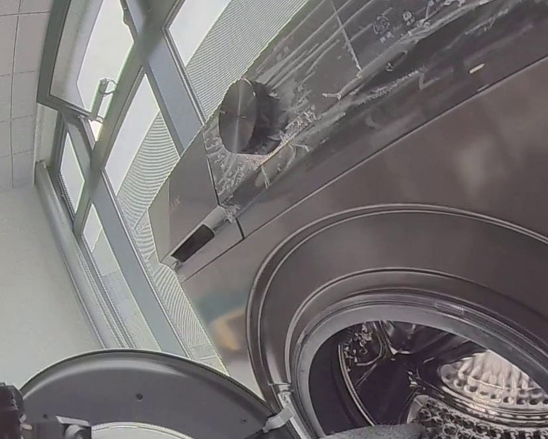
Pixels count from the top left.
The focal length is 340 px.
[request] Which is closer: the spot at pixel x=256, y=272, the spot at pixel x=454, y=103? Reply in plain English.
[reply] The spot at pixel x=454, y=103 is the nearer one.
[request] How far apart are the spot at pixel x=384, y=385 and the spot at pixel x=446, y=51 in real space, point to point? No need to be exact. Reply in plain English.
[reply] Straight line: 0.55 m.
[request] the camera and the spot at pixel x=446, y=51 less than 0.12 m apart? Write 1 for yes and 0 for no.
[reply] 0
[request] What's the camera's distance to the spot at pixel x=545, y=223? No need to be exact. Reply in plain English.
[reply] 0.15 m.
[request] I'd like the distance from the camera to the spot at pixel x=431, y=339. No need to be exact. Reply in plain English.
[reply] Around 0.55 m.
[request] between the spot at pixel x=384, y=385 and the spot at pixel x=186, y=46 which is further from camera
Reply in plain English.
[reply] The spot at pixel x=186, y=46 is farther.
[request] Work out how far the spot at pixel x=431, y=339 is from the spot at pixel x=454, y=103. No need to be exact. Reply in plain English.
[reply] Around 0.51 m.
[request] Please determine how far apart the spot at pixel x=186, y=46 and the spot at pixel x=256, y=272 are. No need to be exact. Reply in plain English.
[reply] approx 1.67 m
